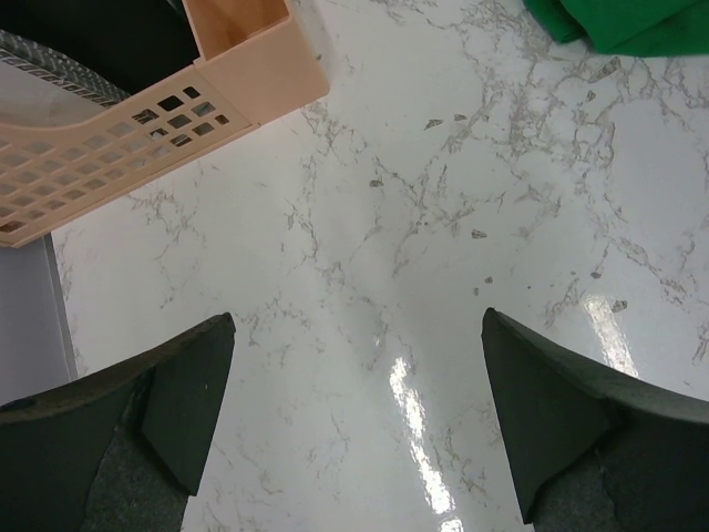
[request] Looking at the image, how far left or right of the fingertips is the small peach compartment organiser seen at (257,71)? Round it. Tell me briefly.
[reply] Approximately 7 cm to the left.
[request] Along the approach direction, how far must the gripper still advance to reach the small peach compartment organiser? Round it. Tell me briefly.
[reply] 21 cm more.
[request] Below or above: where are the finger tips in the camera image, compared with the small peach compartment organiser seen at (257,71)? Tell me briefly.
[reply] The finger tips appear below the small peach compartment organiser seen at (257,71) in the camera image.
